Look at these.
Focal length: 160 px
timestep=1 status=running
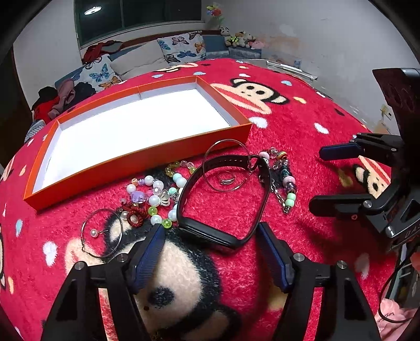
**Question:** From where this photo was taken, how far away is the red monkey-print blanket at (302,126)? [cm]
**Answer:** 22.4 cm

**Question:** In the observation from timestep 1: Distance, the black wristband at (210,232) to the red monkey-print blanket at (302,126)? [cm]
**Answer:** 23.2 cm

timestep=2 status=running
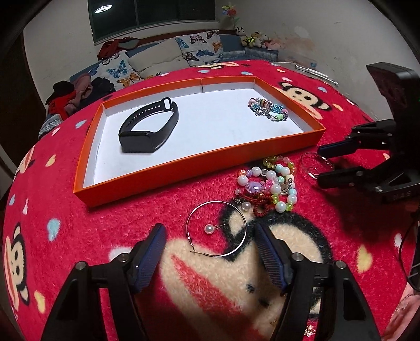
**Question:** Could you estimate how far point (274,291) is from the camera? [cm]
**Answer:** 9.5 cm

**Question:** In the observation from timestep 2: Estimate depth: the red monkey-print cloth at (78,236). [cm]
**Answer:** 11.7 cm

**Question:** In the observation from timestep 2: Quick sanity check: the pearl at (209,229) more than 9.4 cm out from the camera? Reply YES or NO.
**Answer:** YES

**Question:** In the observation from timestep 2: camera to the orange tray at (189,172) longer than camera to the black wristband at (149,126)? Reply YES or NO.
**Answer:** NO

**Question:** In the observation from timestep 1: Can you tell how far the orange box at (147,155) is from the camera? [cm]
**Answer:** 14.4 cm

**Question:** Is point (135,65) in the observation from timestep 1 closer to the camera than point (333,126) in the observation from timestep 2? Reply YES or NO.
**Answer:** NO

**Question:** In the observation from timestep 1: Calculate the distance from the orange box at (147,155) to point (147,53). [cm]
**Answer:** 179.9 cm

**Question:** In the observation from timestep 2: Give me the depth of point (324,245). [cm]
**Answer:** 11.1 cm

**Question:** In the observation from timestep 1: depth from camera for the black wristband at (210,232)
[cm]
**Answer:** 10.0 cm

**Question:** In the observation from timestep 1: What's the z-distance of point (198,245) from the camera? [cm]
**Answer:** 11.9 cm

